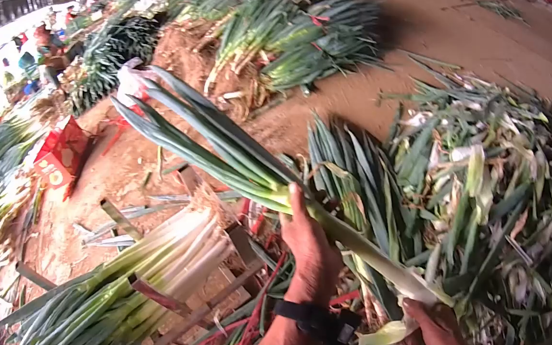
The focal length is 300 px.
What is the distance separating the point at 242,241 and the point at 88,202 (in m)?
1.172

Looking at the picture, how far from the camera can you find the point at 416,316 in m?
0.343

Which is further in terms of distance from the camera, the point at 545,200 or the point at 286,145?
the point at 286,145

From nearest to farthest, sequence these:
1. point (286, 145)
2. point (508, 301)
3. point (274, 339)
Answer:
point (274, 339) → point (508, 301) → point (286, 145)

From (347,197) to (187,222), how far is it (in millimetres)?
516

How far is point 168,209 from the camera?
1.209 m

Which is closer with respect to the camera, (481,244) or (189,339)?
(481,244)

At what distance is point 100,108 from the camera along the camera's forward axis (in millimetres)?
2114

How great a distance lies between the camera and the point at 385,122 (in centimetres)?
129.0

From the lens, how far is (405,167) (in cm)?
100.9

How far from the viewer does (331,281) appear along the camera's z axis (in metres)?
0.347

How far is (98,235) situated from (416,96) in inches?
67.76

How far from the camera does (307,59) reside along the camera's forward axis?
4.934 feet

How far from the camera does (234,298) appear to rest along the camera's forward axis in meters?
0.884

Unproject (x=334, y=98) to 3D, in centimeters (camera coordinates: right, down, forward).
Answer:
(28.8, -38.8, 147.4)

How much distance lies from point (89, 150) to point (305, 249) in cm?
186.3

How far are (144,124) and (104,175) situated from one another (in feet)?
3.951

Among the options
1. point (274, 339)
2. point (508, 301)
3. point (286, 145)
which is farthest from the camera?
point (286, 145)

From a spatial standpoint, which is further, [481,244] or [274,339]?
[481,244]

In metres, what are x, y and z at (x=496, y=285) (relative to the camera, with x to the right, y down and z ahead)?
(0.677, 0.333, 0.671)

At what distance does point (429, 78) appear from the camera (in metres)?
1.428

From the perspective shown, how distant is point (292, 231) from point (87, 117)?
2.397m

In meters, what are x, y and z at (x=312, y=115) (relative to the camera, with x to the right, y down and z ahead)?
(0.162, -0.262, 1.332)
